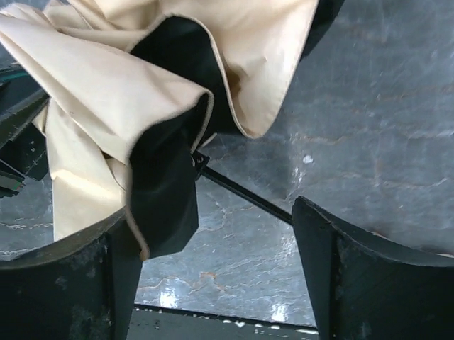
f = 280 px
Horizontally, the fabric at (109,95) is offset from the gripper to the left.
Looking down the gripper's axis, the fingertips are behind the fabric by 0.019 meters.
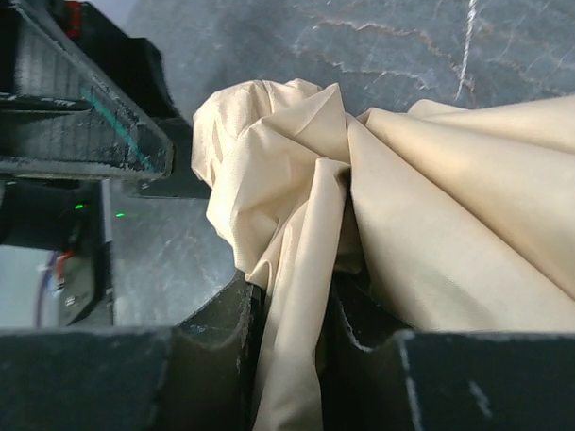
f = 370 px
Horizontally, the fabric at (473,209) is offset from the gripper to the right.
